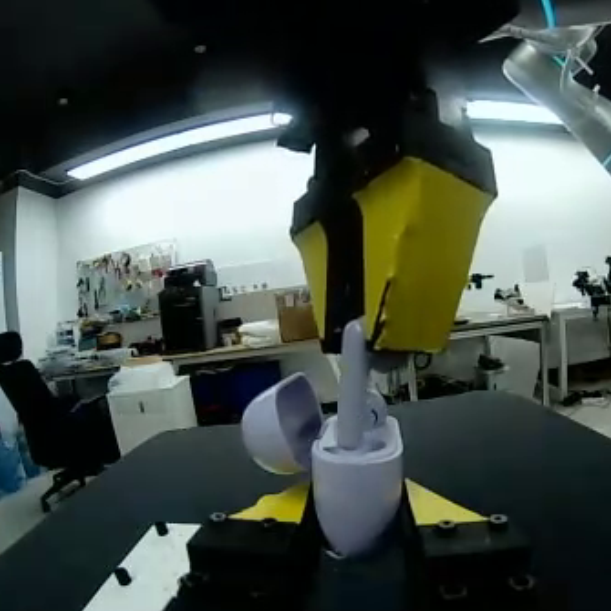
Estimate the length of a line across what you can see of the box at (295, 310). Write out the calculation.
Real size ~ 31.9 cm
Endpoints: (292, 291), (300, 340)
Size in pixels = sqrt((300 - 292)**2 + (340 - 291)**2) = 50 px
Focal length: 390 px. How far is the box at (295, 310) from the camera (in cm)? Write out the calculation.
Distance from the camera = focal length * real size / size in pixels = 390 * 31.9 / 50 = 248.8 cm
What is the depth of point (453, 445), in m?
0.472
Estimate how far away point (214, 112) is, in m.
2.533
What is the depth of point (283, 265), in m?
3.043
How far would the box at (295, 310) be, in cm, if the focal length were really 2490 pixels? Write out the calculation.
Distance from the camera = focal length * real size / size in pixels = 2490 * 31.9 / 50 = 1588.6 cm
